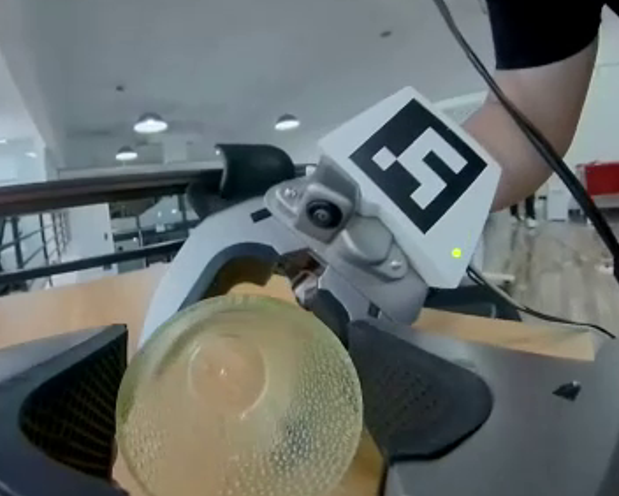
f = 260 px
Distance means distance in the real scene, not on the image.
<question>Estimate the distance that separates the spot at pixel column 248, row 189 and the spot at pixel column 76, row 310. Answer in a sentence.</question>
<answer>My estimate is 60.3cm.</answer>
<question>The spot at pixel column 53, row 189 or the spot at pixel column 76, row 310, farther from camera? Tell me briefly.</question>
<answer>Farther: the spot at pixel column 53, row 189</answer>
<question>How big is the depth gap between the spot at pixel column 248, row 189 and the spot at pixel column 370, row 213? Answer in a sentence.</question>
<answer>Depth difference is 70.1cm.</answer>
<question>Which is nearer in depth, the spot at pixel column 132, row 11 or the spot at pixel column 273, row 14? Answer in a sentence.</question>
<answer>That's the spot at pixel column 132, row 11.</answer>
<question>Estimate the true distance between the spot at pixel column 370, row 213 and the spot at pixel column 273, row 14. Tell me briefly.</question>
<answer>About 430.8cm.</answer>
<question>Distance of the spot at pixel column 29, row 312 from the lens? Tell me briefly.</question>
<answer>Close to 33.9cm.</answer>
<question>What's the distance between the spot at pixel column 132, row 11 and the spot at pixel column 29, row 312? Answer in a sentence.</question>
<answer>It's about 386.2cm.</answer>
